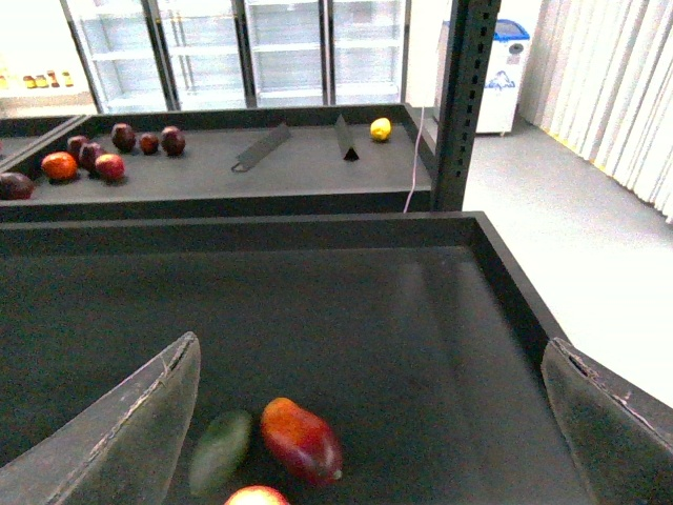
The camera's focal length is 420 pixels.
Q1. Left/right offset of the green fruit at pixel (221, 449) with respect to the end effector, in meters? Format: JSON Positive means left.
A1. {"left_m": 0.136}

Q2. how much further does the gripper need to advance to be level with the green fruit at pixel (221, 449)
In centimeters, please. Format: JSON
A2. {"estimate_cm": 21.4}

